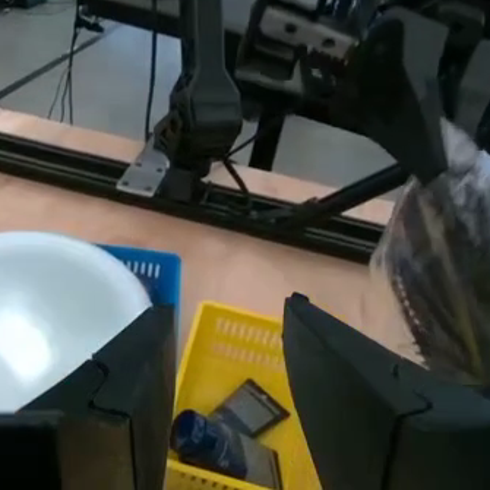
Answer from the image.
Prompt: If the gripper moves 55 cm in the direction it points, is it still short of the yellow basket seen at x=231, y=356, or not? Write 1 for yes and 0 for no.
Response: 0

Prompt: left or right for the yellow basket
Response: right

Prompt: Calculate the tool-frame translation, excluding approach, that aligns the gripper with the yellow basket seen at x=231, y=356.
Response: 3.3 cm to the right and 19.2 cm down

